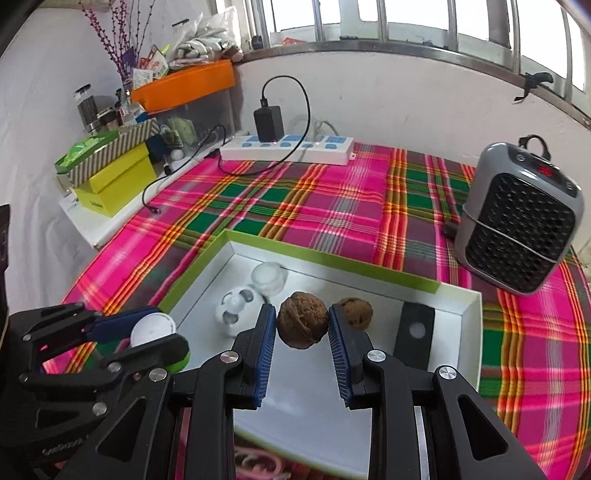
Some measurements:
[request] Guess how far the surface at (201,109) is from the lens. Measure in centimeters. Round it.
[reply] ~47 centimeters
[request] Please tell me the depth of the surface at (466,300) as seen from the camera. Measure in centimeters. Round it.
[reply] ~15 centimeters
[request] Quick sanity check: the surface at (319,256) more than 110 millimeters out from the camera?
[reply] yes
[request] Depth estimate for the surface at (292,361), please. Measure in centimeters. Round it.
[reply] ~16 centimeters
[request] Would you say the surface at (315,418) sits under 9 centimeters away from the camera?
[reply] no
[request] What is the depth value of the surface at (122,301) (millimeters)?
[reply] ~221 millimeters
